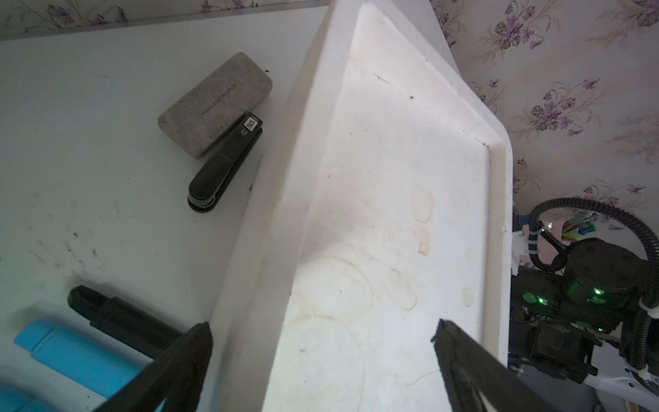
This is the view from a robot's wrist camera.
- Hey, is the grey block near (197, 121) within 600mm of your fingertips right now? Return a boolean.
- True
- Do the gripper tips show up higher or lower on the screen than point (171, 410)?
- Higher
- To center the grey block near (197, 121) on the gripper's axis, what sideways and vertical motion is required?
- Left by 172mm, then up by 40mm
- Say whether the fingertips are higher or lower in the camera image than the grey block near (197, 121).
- Lower
